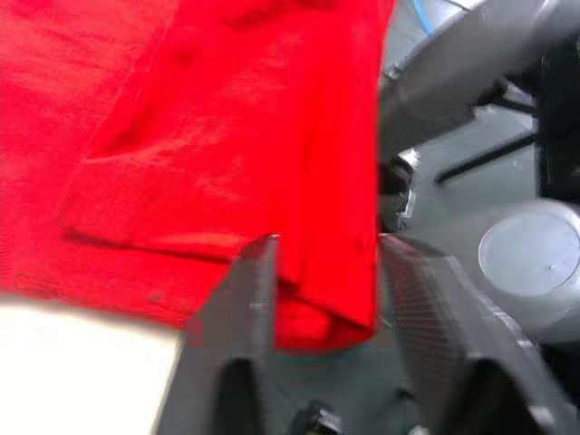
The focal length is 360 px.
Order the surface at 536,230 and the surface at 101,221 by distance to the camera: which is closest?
The surface at 101,221 is the nearer one.
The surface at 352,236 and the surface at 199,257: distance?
Around 4.6 centimetres, point to point.
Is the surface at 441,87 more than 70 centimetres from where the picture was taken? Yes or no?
no
